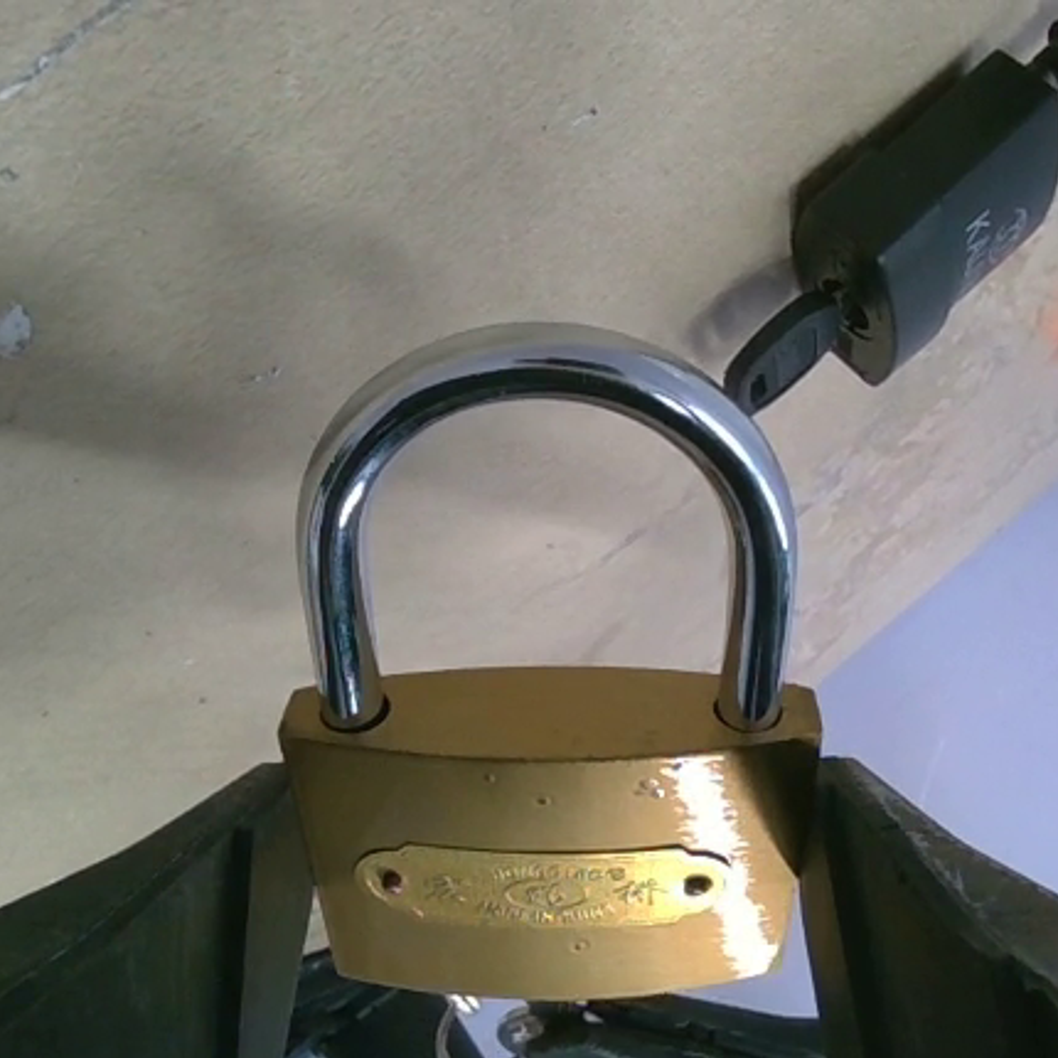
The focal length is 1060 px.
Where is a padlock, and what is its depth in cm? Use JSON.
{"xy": [557, 810], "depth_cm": 12.5}
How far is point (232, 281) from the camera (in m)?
0.136
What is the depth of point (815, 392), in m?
0.291
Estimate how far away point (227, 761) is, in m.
0.247
